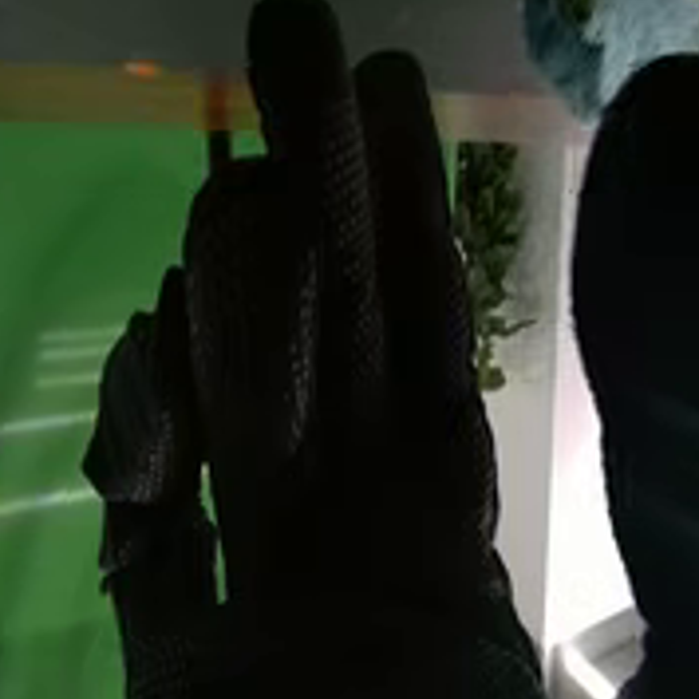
**What depth would a depth sensor at the camera report for the surface at (112, 195) (centimetres)? Digits only.**
114

**Need the closer of the surface at (13, 294) and the surface at (570, 495) to the camera.**
surface at (13, 294)

**which one is more distant the surface at (25, 388) or the surface at (554, 199)**
surface at (554, 199)

